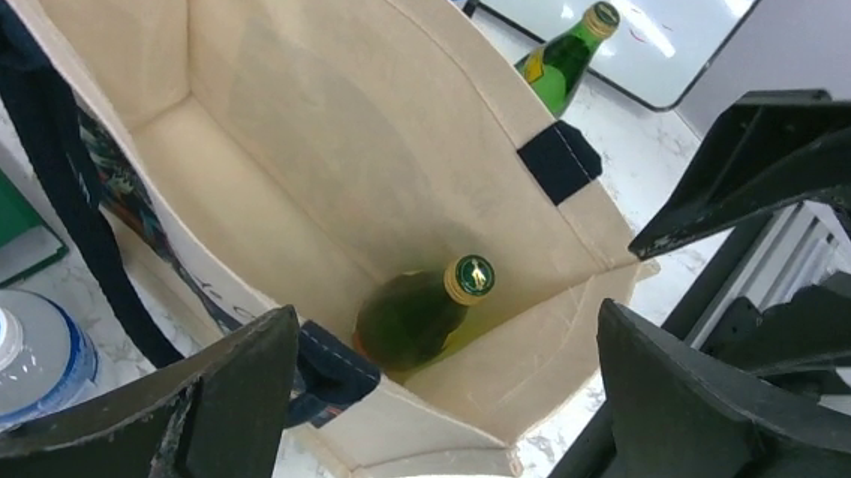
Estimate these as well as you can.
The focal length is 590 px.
> If the gripper was sweeping rightward in the camera view to line up with the green book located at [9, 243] and stopped now, which describes its error, overshot or stopped short?
Overshot.
> When the gripper slides sideways to push the green book, which side of the gripper leads, right or left, from the camera's view?
Left.
